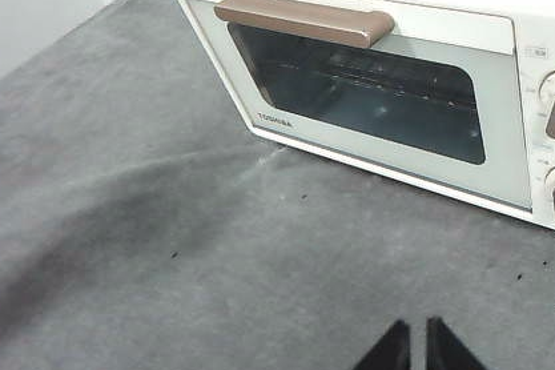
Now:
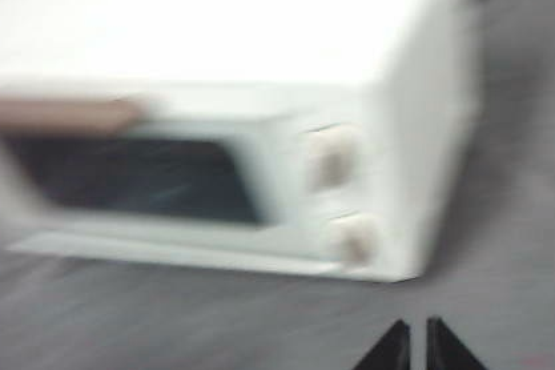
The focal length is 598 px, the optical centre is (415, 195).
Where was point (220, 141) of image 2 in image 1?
[456, 67]
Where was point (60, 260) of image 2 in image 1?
[289, 150]
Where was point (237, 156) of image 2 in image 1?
[469, 85]
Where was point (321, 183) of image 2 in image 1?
[548, 128]
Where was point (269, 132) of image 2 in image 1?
[506, 66]
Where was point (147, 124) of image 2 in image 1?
[393, 39]
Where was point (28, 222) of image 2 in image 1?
[266, 114]
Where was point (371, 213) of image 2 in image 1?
out of view
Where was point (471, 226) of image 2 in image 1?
out of view
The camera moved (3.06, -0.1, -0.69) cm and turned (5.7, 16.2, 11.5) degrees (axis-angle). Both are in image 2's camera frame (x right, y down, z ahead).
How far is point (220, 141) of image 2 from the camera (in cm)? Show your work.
Match in image 1: (456, 67)
Lens distortion: small
Corrected for the turn = (456, 67) rotated by (-5.7, -16.2, -11.5) degrees = (266, 137)
Parallax in x = 266 - 220 = 46 px
Pixels from centre = 266 - 415 = -149 px
Depth = (focal length * move right - pixels from centre * move ahead) / parallax = (598 * 3.06 - (-149) * (-0.69)) / 46 = (1829.88 - 102.81) / 46 = 1727.07 / 46 = 37.5 cm
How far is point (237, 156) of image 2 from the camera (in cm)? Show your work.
Match in image 1: (469, 85)
Lens distortion: small
Corrected for the turn = (469, 85) rotated by (-5.7, -16.2, -11.5) degrees = (282, 153)
Parallax in x = 282 - 237 = 45 px
Pixels from centre = 282 - 415 = -133 px
Depth = (focal length * move right - pixels from centre * move ahead) / parallax = (598 * 3.06 - (-133) * (-0.69)) / 45 = (1829.88 - 91.77) / 45 = 1738.11 / 45 = 38.6 cm
